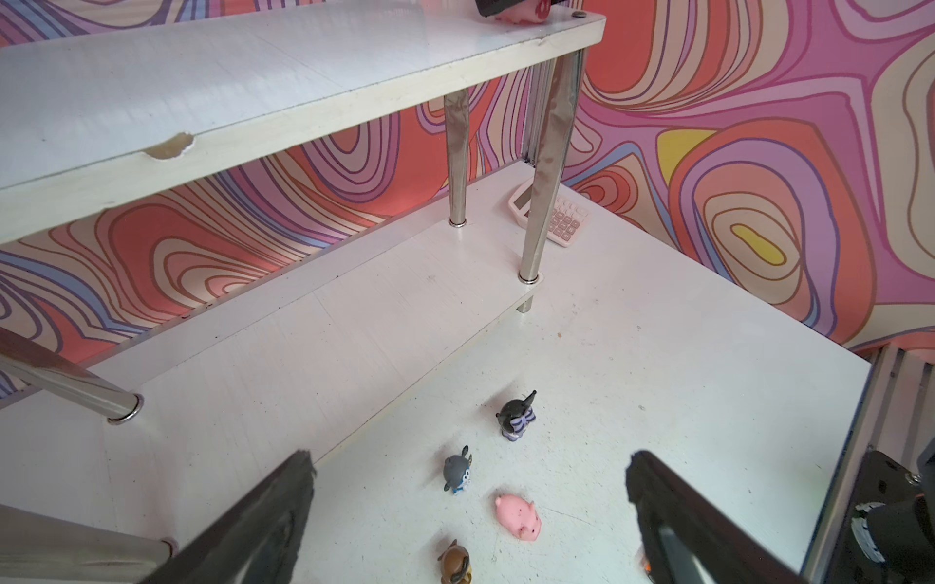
Side of the pink pig at pixel [517, 516] with respect to the end effector: left or right?
(A) right
(B) left

A

Horizontal alignment with the grey figurine at pixel [456, 471] requires moving which way, left or right?
(A) left
(B) right

A

What is the two-direction offset between the gripper axis and the brown figurine at pixel [456, 560]?
(A) 1.2 centimeters to the left and 24.4 centimeters up
(B) 1.2 centimeters to the left and 24.4 centimeters down

B

After a 20 centimeters push forward along its pointing axis, is the end effector still shy of the grey figurine at pixel [456, 471]?
(A) No
(B) Yes

A

What vertical jog, in the gripper's frame, puts the fingertips in line with the grey figurine at pixel [456, 471]?
(A) 22.1 centimeters up
(B) 22.1 centimeters down

B

Tell me the distance from the viewpoint to the pink pig at pixel [517, 516].
(A) 14.9 centimeters
(B) 32.4 centimeters
(C) 3.1 centimeters
(D) 6.8 centimeters

B

Report the distance the brown figurine at pixel [456, 560] lies ahead of the fingertips along the gripper's heading.
(A) 3.5 centimeters
(B) 5.7 centimeters
(C) 9.2 centimeters

C

